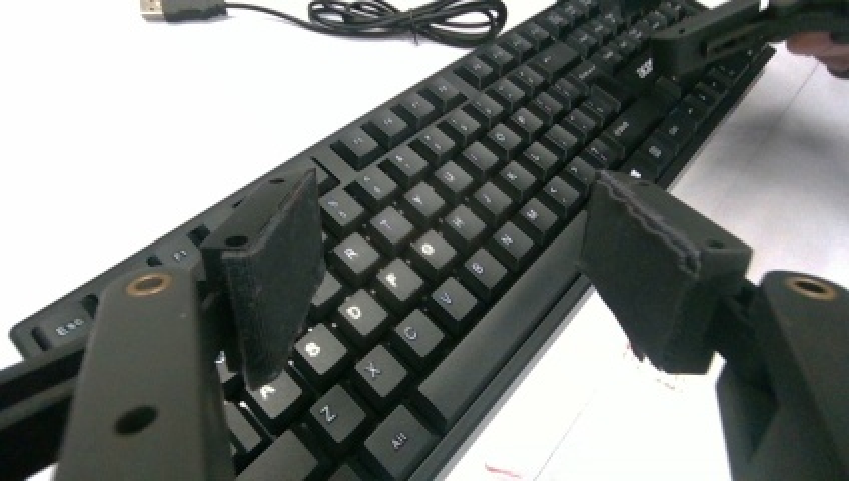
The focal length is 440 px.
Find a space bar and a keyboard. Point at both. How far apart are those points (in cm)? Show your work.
Space bar: pixel (451, 385), depth ≈ 14.7 cm
Keyboard: pixel (457, 171), depth ≈ 19.2 cm
Gap across the image ≈ 8.0 cm
Depth gap = 19.2 - 14.7 = 4.5 cm
Straight-line distance = √(gap across the image² + depth gap²) = √(8.0² + 4.5²) = 9.2 cm
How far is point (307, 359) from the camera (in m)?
0.142
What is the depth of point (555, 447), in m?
0.158
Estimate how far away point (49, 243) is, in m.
0.170
